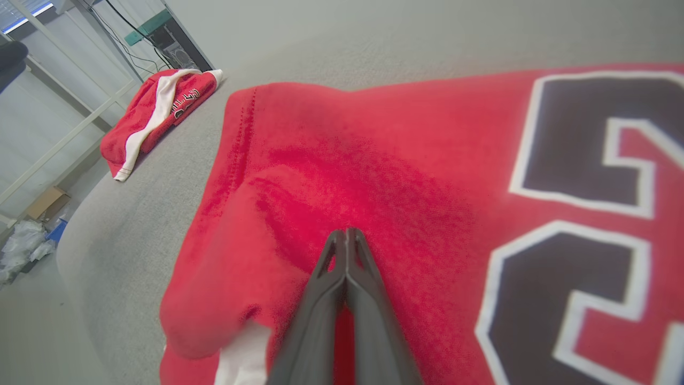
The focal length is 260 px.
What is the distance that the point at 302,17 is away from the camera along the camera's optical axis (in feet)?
2.24

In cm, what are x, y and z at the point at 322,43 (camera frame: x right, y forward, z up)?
(-2.2, 31.6, 20.6)

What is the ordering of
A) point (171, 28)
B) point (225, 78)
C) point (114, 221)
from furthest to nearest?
point (171, 28) → point (225, 78) → point (114, 221)

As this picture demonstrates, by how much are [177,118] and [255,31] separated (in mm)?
630

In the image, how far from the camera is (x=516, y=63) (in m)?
0.14

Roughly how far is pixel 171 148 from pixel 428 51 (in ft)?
0.95

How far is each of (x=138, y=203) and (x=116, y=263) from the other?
0.220ft

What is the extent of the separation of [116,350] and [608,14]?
35.7 centimetres

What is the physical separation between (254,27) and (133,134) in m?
0.65

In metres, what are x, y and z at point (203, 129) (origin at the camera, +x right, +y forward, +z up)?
(-0.153, 0.292, 0.094)

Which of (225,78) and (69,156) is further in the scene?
(69,156)

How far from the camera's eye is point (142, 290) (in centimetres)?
18.4

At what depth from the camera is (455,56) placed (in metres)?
0.17

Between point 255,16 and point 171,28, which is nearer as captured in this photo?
point 255,16

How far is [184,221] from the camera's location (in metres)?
0.20

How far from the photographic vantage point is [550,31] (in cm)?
14.5

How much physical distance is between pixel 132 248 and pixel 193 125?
0.555 feet

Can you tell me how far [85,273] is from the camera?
24.4 cm

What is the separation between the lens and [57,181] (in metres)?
1.75

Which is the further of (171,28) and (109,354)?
(171,28)

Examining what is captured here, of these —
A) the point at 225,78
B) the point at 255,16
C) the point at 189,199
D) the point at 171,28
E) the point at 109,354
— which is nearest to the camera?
the point at 109,354

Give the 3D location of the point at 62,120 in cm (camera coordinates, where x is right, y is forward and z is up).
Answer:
(-189.5, 171.4, 64.0)

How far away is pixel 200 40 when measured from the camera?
958mm
